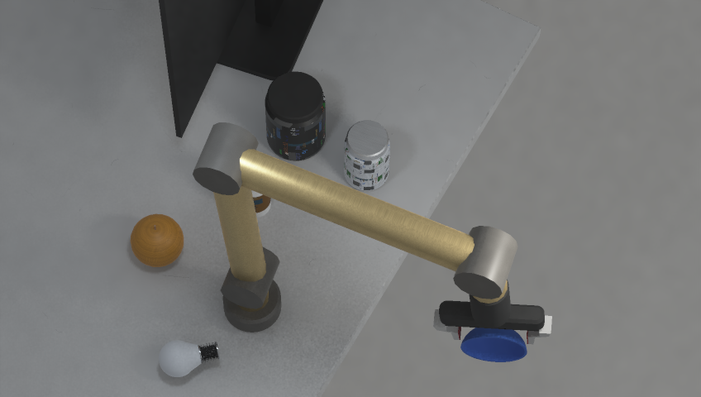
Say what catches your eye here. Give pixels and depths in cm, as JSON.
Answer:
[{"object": "bowl", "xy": [493, 345], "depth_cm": 274.2}, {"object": "jar", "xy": [366, 155], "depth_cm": 288.1}]

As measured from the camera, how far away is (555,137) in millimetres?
3986

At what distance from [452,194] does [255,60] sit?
3.107 ft

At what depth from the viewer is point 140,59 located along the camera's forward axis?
10.077 ft

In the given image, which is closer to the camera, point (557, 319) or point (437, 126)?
point (437, 126)

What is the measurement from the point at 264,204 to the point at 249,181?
0.425 metres

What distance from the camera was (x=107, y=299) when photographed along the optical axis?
2.885 metres

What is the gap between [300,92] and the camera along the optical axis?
2.908 meters

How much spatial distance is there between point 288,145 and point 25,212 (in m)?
0.388

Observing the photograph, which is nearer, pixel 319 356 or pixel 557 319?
pixel 319 356

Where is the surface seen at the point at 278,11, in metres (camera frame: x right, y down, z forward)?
(-0.108, -0.281, 3.099)

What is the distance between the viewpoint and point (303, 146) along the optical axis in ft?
9.689

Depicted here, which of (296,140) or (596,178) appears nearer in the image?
(296,140)

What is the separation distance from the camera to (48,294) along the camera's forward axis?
9.476 feet

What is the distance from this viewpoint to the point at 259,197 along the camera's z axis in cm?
289.7

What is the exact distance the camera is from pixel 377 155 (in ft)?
9.461

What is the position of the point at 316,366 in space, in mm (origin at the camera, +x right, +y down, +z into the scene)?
(-47, 231, 2841)

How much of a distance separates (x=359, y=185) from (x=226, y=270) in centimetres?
22.7
